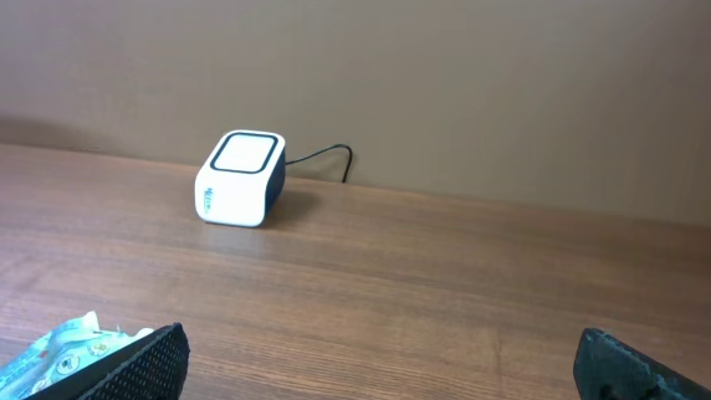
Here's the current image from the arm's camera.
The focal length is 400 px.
Q1. what sideways move puts the gripper in line with the green packet?
A1. Left 218 mm.

Q2. by how far is the green packet above or below the gripper axis in the wrist cam image
A2. Down 134 mm.

Q3. How far ahead of the fingertips, along the gripper's axis, is the green packet?
A3. About 129 mm.

